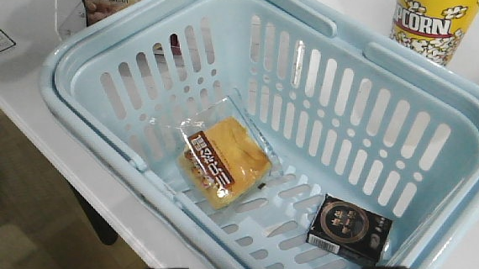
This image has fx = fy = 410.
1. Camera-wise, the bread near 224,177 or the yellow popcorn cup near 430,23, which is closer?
That would be the bread.
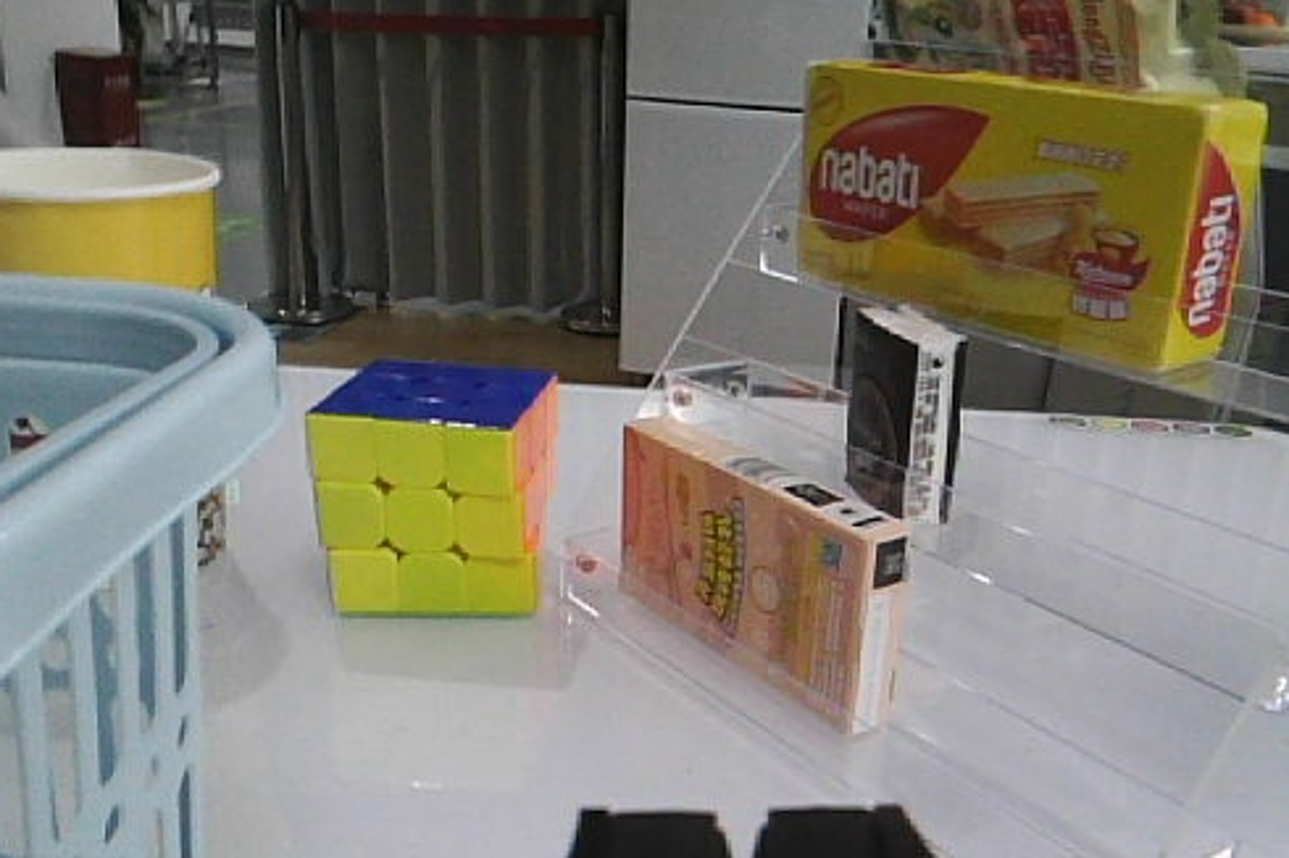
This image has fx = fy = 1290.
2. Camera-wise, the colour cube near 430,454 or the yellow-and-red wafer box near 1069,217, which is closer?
That would be the yellow-and-red wafer box.
